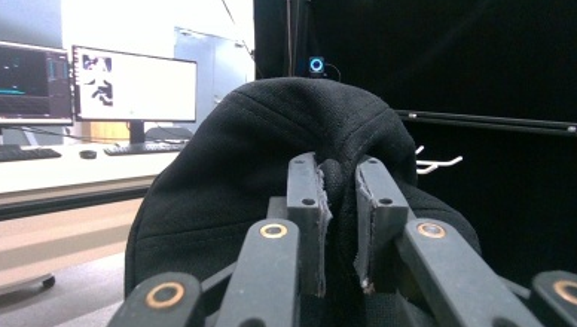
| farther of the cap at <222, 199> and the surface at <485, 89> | The surface at <485, 89> |
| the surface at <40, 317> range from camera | 5 ft |
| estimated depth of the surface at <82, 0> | 8 ft |
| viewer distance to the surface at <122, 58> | 6 ft |
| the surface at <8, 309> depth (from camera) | 5 ft |
